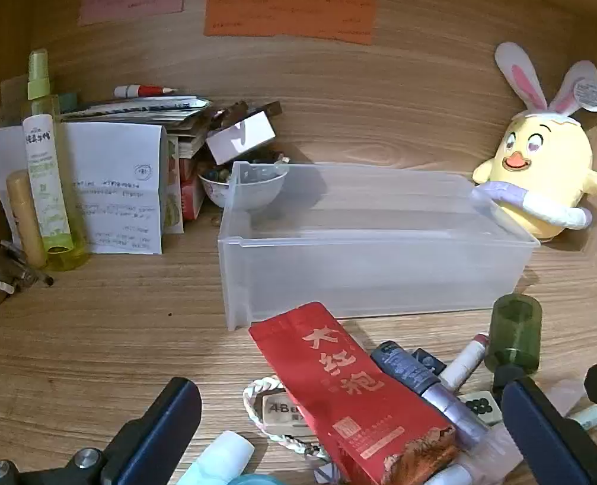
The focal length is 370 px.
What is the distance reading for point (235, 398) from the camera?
217 millimetres

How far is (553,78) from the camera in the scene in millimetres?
428

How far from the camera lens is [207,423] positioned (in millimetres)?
199

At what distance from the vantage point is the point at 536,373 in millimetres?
228

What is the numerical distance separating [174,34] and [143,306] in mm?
333

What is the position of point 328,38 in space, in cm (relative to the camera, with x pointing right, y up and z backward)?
(2.8, 26.0, -41.1)

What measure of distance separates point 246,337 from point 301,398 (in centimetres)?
9.6

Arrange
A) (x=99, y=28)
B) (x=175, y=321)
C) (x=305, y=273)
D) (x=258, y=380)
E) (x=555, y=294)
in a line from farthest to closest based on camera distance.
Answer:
1. (x=99, y=28)
2. (x=555, y=294)
3. (x=175, y=321)
4. (x=305, y=273)
5. (x=258, y=380)

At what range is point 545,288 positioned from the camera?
0.331 metres

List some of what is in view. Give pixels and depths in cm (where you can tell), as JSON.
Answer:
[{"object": "green bottle", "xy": [517, 332], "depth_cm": 21.3}, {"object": "clear plastic bin", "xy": [376, 249]}, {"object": "yellow plush chick", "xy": [541, 172], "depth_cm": 36.5}, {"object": "bowl", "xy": [246, 187]}, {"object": "tall yellow spray bottle", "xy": [50, 172], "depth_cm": 28.6}, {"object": "red tea pouch", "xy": [358, 403], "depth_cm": 17.4}]

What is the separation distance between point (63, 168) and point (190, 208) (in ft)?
0.502

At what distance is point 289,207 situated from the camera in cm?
40.0

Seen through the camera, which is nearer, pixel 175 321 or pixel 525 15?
pixel 175 321

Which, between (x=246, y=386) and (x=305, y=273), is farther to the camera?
(x=305, y=273)

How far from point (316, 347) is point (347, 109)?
0.351 metres

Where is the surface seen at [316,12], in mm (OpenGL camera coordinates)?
(11, 290, -393)

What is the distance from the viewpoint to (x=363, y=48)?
42.0 cm

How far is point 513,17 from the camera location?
1.266ft
